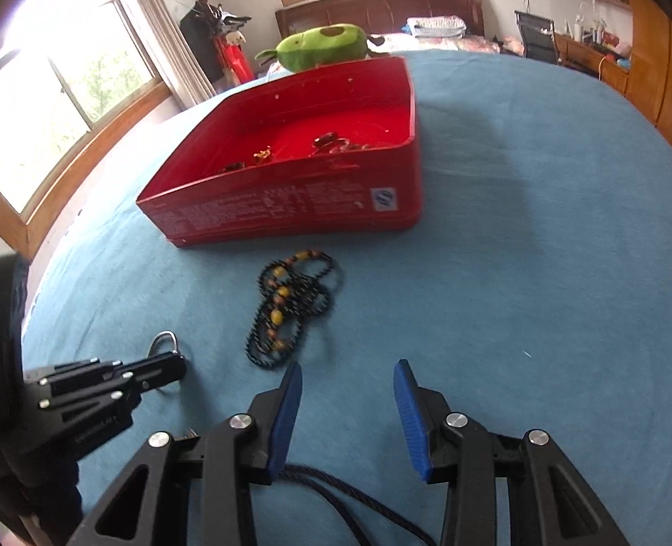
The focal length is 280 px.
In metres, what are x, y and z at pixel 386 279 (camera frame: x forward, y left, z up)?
(0.178, -0.032, -0.004)

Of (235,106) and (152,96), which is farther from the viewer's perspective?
(152,96)

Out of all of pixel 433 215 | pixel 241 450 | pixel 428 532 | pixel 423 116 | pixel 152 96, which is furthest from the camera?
pixel 152 96

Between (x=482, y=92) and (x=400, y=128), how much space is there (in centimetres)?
16.9

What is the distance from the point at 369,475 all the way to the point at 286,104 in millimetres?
412

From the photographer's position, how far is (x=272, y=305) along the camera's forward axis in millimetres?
180

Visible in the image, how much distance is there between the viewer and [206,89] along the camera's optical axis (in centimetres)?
164.5

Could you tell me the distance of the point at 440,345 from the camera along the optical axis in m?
0.146

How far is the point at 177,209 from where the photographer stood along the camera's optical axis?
0.693 feet

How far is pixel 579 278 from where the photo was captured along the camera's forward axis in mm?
138

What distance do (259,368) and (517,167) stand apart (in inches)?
10.55

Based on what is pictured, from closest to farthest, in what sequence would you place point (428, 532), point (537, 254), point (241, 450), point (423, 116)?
point (241, 450), point (428, 532), point (537, 254), point (423, 116)

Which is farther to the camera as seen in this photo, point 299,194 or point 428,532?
point 299,194

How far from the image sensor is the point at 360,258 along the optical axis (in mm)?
192

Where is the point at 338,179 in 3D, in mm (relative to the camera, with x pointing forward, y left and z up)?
(168, -1, 58)

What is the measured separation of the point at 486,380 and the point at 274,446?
0.117 m

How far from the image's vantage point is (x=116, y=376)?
12.8cm

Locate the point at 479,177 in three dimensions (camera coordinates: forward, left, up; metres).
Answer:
(0.208, -0.120, 0.084)

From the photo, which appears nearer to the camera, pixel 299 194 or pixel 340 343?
pixel 340 343

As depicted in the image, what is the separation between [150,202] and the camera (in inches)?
8.10

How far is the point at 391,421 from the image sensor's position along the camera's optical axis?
0.131 metres

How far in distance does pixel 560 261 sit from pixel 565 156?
15.1cm

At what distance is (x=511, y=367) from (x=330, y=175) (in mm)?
154
